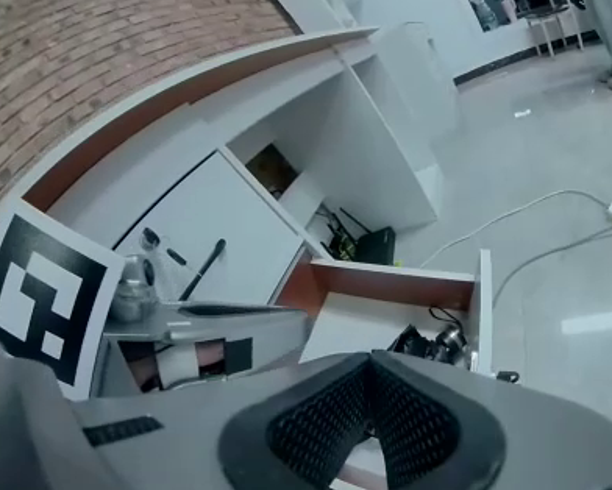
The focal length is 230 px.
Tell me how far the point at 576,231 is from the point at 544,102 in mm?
1038

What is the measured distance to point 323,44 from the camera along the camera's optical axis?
18.82 inches

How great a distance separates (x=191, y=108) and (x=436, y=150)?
1.317 m

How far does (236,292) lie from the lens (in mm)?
309

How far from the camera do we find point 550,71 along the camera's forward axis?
85.1cm

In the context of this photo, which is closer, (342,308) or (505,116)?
(342,308)

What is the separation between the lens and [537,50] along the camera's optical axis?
1072 mm

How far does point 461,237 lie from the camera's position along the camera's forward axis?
66.8 centimetres

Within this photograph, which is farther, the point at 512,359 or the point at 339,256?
the point at 339,256

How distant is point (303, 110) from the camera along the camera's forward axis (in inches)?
29.08

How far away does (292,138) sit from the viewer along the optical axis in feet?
2.772

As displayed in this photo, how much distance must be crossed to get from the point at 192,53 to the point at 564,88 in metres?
1.980

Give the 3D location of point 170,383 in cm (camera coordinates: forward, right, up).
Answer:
(11.0, -7.2, -6.9)

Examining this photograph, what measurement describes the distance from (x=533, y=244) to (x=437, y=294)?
0.445 meters

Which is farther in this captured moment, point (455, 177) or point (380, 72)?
point (455, 177)

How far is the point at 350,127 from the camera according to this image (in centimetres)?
70.6

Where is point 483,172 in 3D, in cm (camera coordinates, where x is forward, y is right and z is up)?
(78.3, 73.6, 31.4)
